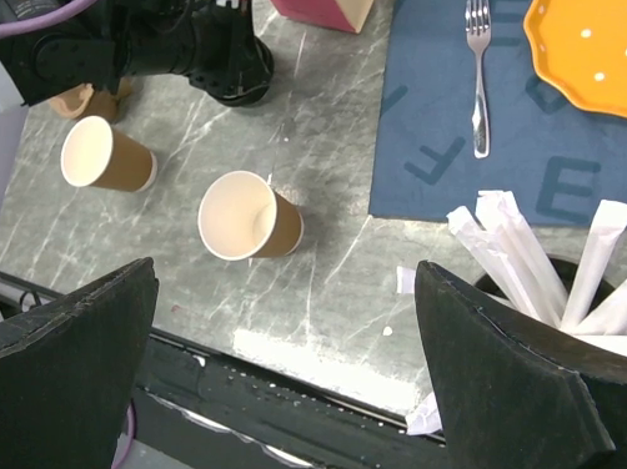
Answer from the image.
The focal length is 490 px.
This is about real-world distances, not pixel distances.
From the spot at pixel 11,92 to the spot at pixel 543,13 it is 0.459 m.
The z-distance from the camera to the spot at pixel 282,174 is 0.566 m.
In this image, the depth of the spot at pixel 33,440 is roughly 0.083 m.
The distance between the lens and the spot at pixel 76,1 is 0.319 m.
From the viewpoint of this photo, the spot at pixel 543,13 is 0.453 m away.
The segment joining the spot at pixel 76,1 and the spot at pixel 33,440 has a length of 0.326 m.
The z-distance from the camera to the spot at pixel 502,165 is 0.459 m.
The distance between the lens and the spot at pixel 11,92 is 0.339 m.
